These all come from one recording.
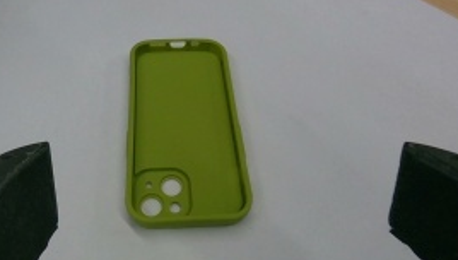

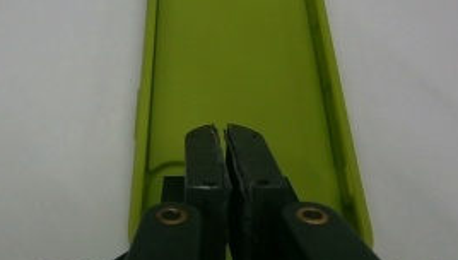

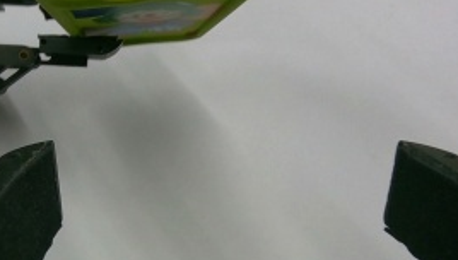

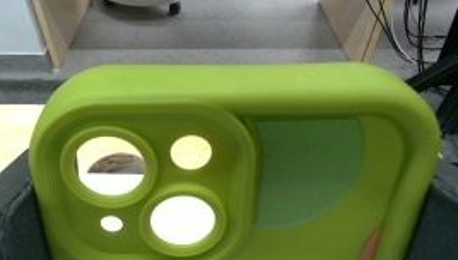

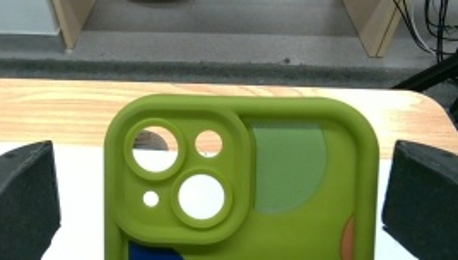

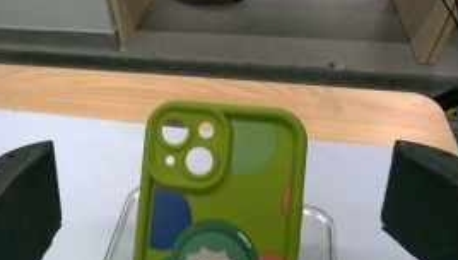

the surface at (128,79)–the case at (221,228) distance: 270 mm
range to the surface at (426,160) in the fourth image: 72 mm
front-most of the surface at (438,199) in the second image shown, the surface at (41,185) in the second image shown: the surface at (41,185) in the second image shown
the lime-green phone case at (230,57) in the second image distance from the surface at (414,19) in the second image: 93 mm
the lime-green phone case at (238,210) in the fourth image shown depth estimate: 72 mm
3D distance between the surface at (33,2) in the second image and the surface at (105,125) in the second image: 71 mm
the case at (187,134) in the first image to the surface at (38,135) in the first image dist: 102 mm
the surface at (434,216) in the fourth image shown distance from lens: 77 mm
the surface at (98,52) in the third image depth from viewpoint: 181 mm
